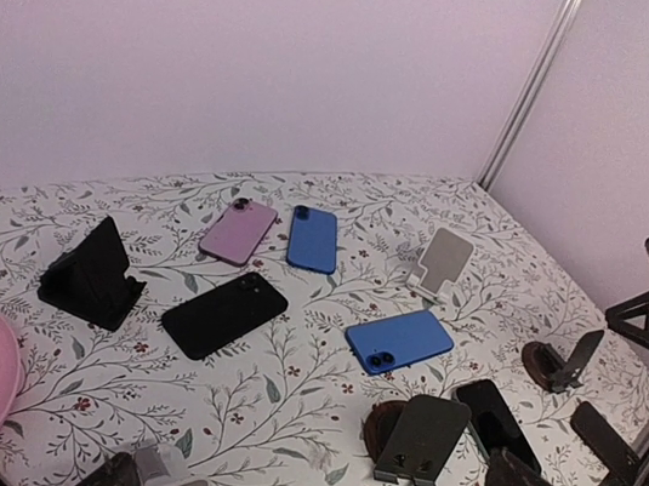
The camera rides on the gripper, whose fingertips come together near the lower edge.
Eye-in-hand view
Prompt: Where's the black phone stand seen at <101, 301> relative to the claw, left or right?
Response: Left.

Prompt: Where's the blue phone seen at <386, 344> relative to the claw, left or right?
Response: Right.

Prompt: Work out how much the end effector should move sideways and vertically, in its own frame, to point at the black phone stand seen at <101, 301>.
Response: Left 0.218m and down 0.107m.

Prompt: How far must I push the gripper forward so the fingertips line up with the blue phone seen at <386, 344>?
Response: ~0.349m.

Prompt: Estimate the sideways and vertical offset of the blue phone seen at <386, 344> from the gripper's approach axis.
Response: Right 0.090m and down 0.208m.

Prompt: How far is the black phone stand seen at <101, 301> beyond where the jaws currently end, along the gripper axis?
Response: ~0.275m.

